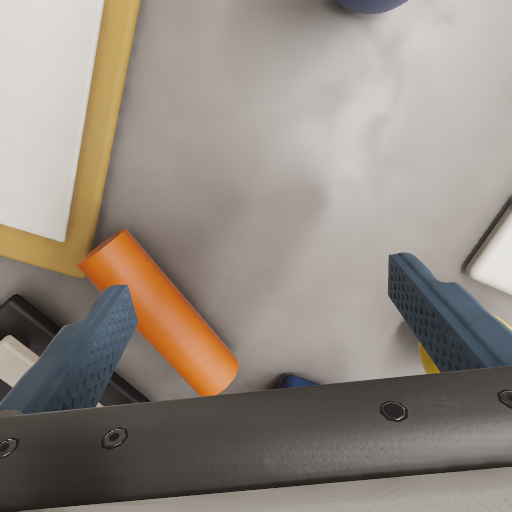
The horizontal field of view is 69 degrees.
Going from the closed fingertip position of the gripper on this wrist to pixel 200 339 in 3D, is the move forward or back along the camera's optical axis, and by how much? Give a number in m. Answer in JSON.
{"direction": "forward", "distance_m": 0.077}

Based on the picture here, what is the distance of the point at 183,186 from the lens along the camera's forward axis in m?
0.231

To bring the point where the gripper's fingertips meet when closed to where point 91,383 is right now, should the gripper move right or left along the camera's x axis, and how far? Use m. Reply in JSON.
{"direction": "left", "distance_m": 0.055}

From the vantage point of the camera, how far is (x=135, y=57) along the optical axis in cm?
20.3

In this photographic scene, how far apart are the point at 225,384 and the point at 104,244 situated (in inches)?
4.67

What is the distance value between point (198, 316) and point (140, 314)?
0.040m

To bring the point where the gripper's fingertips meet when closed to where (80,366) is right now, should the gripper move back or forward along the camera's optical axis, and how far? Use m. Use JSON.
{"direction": "back", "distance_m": 0.047}

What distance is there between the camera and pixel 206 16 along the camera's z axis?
0.196 metres

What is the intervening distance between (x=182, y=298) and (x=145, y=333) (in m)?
0.031

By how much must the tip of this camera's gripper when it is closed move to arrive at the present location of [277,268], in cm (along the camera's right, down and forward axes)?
(1.3, -0.6, 9.0)

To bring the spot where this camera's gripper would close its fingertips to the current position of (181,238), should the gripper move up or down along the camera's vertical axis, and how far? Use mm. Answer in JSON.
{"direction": "up", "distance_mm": 26}

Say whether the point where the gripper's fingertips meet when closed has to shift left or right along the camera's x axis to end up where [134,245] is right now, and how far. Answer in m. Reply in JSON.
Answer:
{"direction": "left", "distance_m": 0.074}

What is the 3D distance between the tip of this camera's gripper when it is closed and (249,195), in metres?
0.088

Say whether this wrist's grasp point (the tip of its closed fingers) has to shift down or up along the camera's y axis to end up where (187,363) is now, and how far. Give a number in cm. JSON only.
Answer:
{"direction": "down", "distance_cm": 5.4}

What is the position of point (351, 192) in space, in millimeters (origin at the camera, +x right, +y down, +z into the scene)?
(59, -40, 233)

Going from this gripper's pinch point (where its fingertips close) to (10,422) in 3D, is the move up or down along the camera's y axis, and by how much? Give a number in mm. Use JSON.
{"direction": "down", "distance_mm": 19}

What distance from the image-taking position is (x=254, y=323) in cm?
27.0

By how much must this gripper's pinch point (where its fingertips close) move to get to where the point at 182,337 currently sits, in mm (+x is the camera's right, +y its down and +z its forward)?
(-47, 36, 71)

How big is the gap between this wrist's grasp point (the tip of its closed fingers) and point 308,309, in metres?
0.111

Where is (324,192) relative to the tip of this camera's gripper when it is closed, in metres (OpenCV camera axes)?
(0.041, -0.054, 0.070)
